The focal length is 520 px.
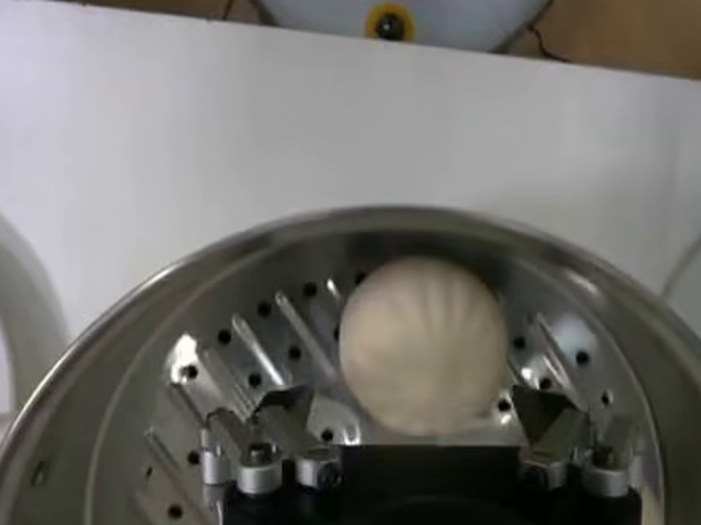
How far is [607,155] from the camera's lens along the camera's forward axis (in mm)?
391

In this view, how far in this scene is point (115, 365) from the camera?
0.741ft

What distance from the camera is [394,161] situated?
39.1 centimetres

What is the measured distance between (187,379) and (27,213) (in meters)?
0.228

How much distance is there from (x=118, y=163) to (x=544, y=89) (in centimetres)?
32.1

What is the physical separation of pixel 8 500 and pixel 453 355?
0.543 ft

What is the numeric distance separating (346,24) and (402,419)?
79.4 cm

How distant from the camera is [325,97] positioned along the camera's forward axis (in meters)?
0.391

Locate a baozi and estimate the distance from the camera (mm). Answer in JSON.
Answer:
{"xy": [424, 342], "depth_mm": 203}

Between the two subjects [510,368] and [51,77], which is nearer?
[510,368]

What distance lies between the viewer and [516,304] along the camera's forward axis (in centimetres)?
24.7

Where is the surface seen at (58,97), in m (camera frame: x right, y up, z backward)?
(-0.208, 0.117, -0.389)

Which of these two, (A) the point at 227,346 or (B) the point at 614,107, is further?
(B) the point at 614,107

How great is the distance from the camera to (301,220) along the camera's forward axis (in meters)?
0.179

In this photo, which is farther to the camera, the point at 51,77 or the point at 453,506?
the point at 51,77

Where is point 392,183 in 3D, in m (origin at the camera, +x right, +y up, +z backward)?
(0.032, 0.059, -0.391)

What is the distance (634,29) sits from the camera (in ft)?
3.500

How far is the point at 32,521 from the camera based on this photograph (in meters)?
0.208
